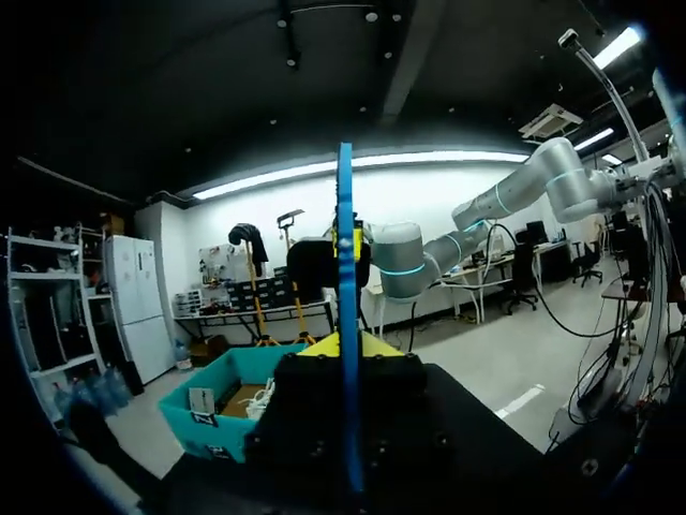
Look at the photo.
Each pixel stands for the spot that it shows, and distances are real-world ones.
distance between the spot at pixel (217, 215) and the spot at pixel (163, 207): 3 ft
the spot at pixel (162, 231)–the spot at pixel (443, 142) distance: 15 ft
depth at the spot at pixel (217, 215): 11 ft
